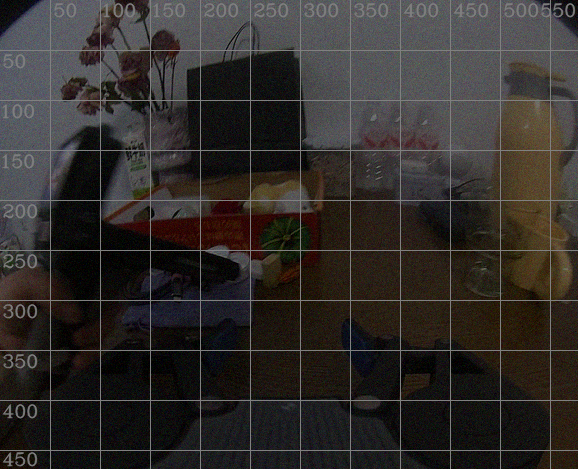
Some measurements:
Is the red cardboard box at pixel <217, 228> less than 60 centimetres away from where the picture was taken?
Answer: yes
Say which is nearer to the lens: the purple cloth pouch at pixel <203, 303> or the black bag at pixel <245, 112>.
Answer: Going with the purple cloth pouch.
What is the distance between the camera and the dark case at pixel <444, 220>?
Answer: Roughly 36.0 centimetres from the viewpoint.
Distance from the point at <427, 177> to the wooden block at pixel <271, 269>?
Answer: The distance is about 38.5 centimetres.
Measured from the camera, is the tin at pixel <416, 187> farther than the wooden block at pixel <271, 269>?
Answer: yes
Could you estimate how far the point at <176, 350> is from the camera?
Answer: The camera is 8.2 centimetres from the point at <176, 350>.
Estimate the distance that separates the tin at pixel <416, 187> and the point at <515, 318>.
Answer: Looks like 34.2 centimetres.
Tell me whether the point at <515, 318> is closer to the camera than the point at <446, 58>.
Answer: yes
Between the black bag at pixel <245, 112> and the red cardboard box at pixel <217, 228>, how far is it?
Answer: Close to 32.0 centimetres.
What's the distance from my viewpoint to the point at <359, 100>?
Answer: Estimated at 52.3 centimetres.
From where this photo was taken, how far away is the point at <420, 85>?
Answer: That's 46.9 centimetres.
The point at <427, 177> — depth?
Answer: 46.4 centimetres, roughly.
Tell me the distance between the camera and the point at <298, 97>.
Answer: It's 45.9 centimetres away.
